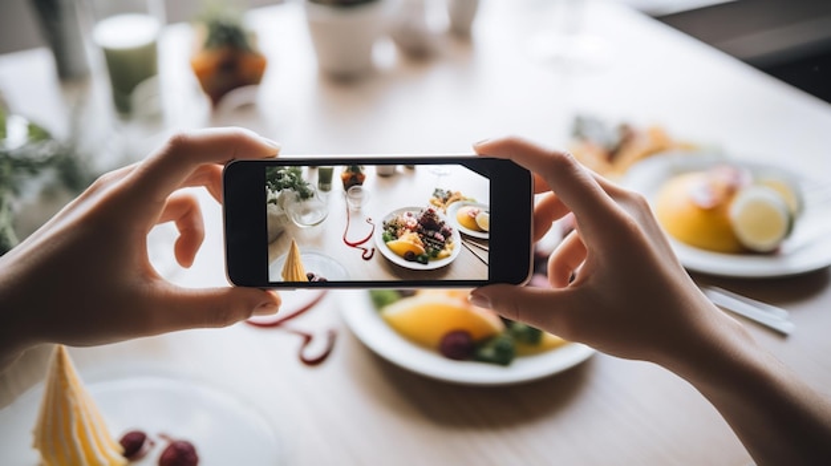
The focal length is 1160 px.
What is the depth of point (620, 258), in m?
0.92
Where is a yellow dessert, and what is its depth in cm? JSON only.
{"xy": [728, 210], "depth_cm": 120.5}
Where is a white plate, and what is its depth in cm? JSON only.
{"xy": [445, 365], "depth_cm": 105.5}
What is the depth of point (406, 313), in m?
1.09
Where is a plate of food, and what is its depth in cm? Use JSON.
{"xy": [454, 337], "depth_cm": 107.4}
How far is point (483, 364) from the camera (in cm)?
106.4
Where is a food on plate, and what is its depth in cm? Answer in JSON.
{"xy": [458, 327], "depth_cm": 108.7}
